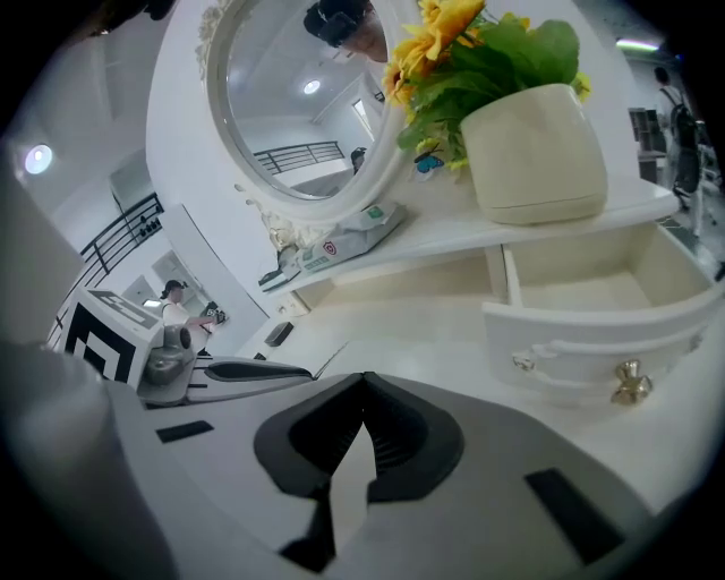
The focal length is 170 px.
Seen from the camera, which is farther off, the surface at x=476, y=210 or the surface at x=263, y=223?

surface at x=263, y=223

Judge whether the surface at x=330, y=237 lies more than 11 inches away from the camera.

No

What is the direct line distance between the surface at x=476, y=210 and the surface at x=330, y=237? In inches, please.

6.7

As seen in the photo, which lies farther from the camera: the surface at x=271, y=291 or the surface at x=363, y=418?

surface at x=271, y=291

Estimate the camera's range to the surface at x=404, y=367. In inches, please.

6.3

